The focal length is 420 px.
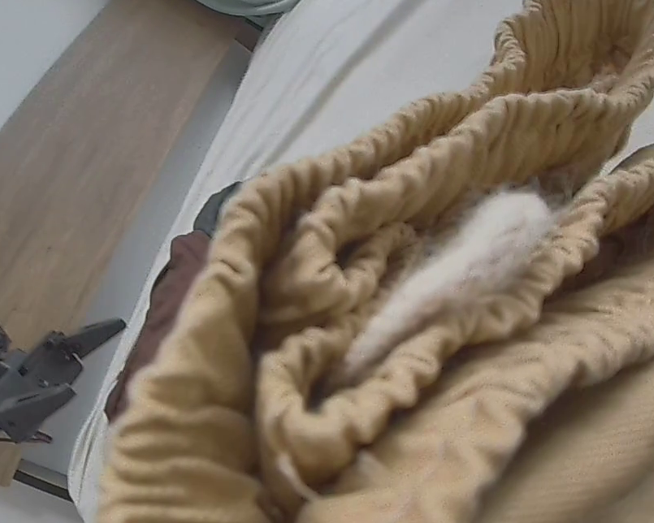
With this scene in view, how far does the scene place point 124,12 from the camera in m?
1.014

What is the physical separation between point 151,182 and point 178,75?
0.349 metres

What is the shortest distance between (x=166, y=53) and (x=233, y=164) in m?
0.577

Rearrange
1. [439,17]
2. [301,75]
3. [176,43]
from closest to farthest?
[439,17]
[301,75]
[176,43]

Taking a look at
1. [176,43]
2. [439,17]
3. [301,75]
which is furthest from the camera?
[176,43]

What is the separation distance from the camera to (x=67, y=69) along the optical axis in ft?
2.965

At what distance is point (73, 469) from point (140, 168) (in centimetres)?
71.4

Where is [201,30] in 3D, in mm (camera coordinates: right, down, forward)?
(-398, -717, 1154)

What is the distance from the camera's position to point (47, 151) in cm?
85.9

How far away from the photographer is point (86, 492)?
0.670 meters

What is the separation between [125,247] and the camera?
3.116ft

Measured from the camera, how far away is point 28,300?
796 mm

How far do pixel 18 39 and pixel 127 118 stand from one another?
387 mm

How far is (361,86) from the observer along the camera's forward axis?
52.3cm

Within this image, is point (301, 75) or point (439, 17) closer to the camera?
point (439, 17)

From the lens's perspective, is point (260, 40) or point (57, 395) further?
point (260, 40)

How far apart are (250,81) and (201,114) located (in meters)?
0.178

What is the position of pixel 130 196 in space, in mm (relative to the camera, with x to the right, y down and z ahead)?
(-487, -146, 970)

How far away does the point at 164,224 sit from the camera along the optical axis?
1.019 m

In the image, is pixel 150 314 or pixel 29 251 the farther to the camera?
pixel 29 251

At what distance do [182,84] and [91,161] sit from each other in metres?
0.365

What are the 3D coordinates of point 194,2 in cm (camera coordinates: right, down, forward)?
(-43.1, -83.2, 115.4)

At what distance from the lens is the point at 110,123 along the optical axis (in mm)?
961
